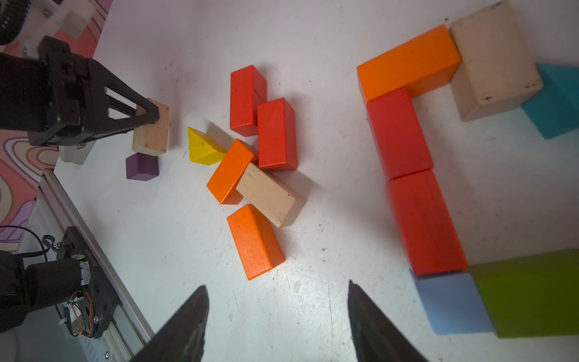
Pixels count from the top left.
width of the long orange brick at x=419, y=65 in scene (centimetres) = 3.9
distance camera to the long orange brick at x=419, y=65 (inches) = 5.7
